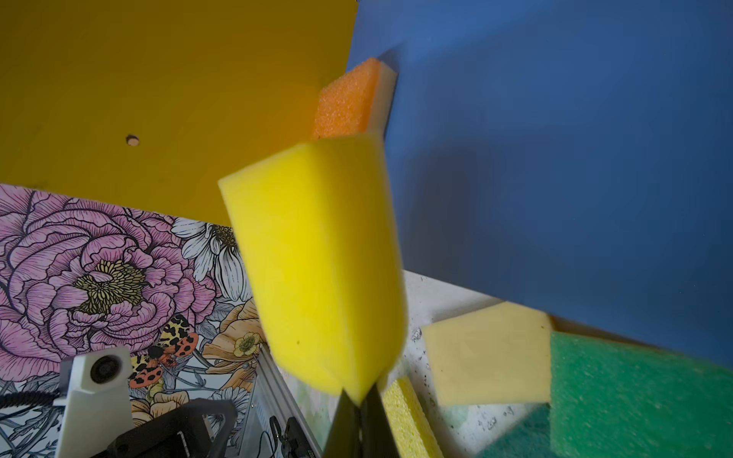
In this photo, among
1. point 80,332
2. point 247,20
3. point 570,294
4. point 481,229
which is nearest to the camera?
point 570,294

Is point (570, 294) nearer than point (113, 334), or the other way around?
point (570, 294)

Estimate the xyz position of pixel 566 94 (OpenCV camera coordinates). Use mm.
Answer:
(74, -50, 92)

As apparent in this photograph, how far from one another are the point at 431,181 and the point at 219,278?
55.1cm

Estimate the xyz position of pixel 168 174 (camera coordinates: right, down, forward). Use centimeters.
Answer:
(-11.9, -4.0, 15.9)

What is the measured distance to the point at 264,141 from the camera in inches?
7.47

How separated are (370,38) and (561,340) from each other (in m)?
0.25

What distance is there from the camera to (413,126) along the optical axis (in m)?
0.15

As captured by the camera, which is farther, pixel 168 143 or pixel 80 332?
pixel 80 332

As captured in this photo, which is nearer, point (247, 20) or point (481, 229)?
point (481, 229)

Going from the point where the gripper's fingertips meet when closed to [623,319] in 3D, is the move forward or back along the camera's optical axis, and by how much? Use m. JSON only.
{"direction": "back", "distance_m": 0.021}

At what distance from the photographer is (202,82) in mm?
164

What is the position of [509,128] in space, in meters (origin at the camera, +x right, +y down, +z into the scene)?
(0.062, -0.044, 0.106)

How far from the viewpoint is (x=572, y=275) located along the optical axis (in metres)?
0.08

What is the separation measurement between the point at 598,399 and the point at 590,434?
0.02 metres

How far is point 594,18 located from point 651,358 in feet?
0.55

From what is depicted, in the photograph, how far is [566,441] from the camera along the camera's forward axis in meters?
0.16

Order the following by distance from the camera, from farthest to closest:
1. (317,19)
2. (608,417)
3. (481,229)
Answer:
(317,19)
(608,417)
(481,229)

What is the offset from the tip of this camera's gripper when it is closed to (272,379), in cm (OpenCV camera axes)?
(-19.4, 23.6, 47.9)

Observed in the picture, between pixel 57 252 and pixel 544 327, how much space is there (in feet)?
2.15

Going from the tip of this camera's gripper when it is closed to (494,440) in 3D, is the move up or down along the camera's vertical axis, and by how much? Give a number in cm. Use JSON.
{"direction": "down", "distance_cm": 11.3}

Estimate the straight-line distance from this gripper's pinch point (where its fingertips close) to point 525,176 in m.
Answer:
0.10

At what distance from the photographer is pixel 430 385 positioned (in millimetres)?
280

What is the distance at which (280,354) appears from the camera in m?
0.10

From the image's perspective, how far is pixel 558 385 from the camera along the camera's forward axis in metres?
0.17

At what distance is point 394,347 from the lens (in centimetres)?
8.4

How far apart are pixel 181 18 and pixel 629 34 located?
0.702ft
